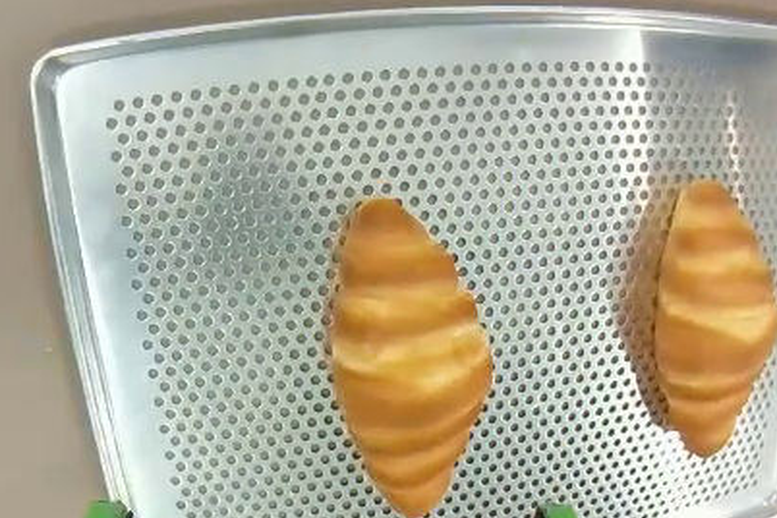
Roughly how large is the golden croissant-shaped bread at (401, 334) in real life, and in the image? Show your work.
Actual span ≈ 12.7 cm
Edge pixels: (359, 207), (449, 479)
Span in pixels = sqrt((449 - 359)^2 + (479 - 207)^2) = 287 px
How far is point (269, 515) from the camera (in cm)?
33.9
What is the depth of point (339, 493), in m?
0.341
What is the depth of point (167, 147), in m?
0.283
